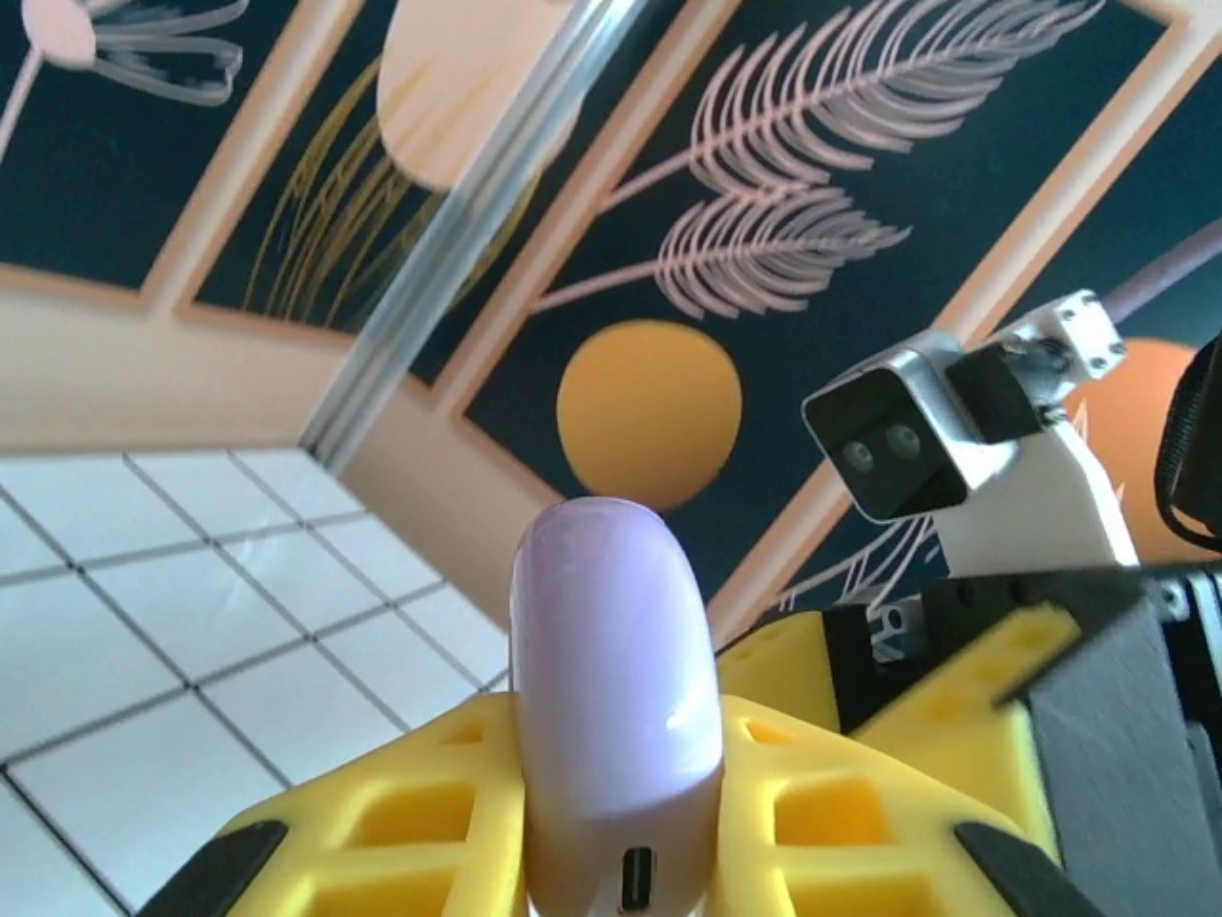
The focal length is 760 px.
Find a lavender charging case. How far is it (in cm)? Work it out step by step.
Pixel: (615, 688)
Edge pixels: (520, 715), (718, 700)
Size in the image = sqrt((718 - 520)^2 + (715 - 700)^2) = 199 px
Physical size: about 1.9 cm
Distance from the camera = focal length * physical size / size in the image = 760 * 1.9 / 199 = 7.3 cm
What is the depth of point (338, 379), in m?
0.765
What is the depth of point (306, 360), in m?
0.703
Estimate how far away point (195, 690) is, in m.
0.406
